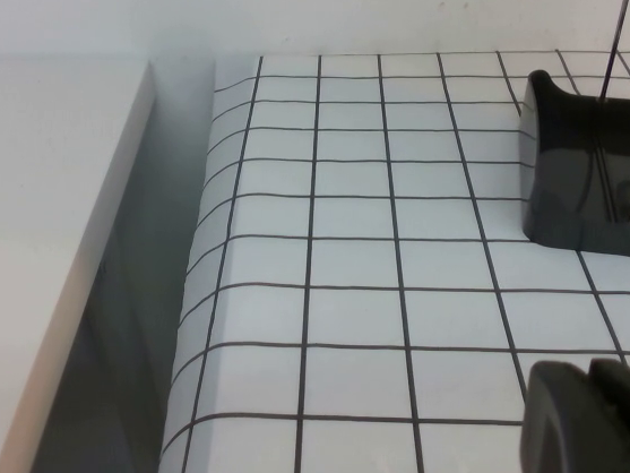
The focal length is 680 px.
Next: the surface at 351,192 or the surface at 60,33, which is closer to the camera?
Answer:
The surface at 351,192.
How far apart are the surface at 122,99 and the surface at 454,381 in real space, point to point in mm?
Answer:
346 millimetres.
How far away does the surface at 396,412 sit from the point where this was shot in mm?
Answer:
313 millimetres.
How distant is the surface at 396,412 from the surface at 351,192 in mm?
Answer:
161 millimetres.
How far is the surface at 238,260 located from the surface at 232,441 in mm?
Answer:
114 millimetres.
Please tell me the depth of the surface at 238,260 as seen from the camera. Use mm.
Answer:
387 millimetres.
